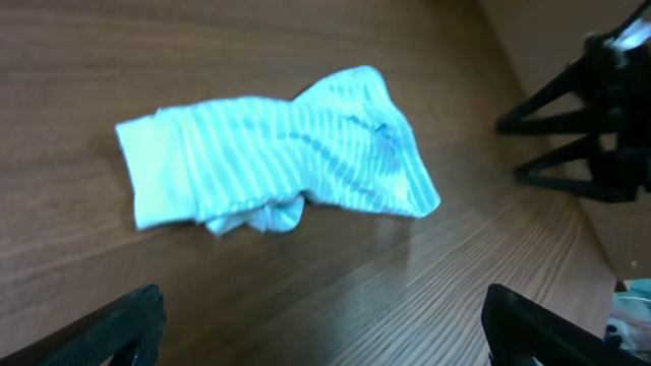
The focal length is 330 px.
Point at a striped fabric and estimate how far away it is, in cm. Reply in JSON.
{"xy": [231, 158], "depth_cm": 20.8}
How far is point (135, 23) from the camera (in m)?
0.232
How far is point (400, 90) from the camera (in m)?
0.421
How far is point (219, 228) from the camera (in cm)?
19.8
